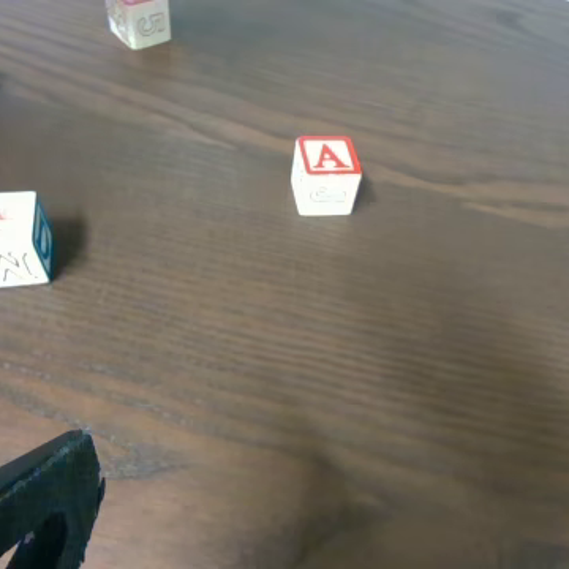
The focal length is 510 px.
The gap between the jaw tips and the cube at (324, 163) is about 7.5in.
